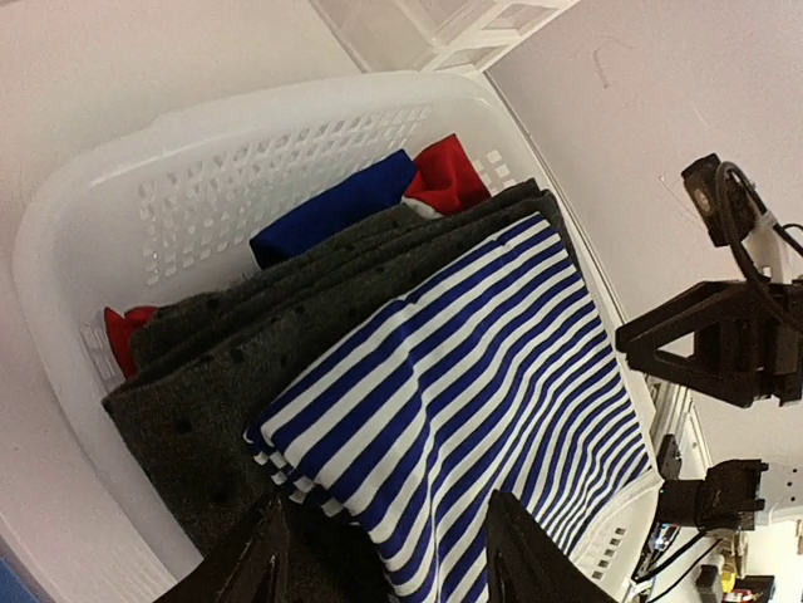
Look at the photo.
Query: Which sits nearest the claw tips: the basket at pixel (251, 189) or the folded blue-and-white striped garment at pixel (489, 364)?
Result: Of the basket at pixel (251, 189) and the folded blue-and-white striped garment at pixel (489, 364), the one the claw is nearest to is the folded blue-and-white striped garment.
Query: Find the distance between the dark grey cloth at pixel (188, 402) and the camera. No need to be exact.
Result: The camera sees the dark grey cloth at pixel (188, 402) at a depth of 4 inches.
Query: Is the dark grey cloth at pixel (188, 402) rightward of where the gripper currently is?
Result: no
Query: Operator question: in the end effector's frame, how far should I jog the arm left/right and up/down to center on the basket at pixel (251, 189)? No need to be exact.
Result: The in-plane displacement from the gripper axis to the basket at pixel (251, 189) amounts to 3 inches to the left and 2 inches up.
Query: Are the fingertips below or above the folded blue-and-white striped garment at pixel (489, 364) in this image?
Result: In the image, the fingertips are below the folded blue-and-white striped garment at pixel (489, 364).
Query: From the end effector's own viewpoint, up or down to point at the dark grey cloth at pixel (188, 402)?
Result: Aiming the end effector at the dark grey cloth at pixel (188, 402) requires, in the camera image, a move up.
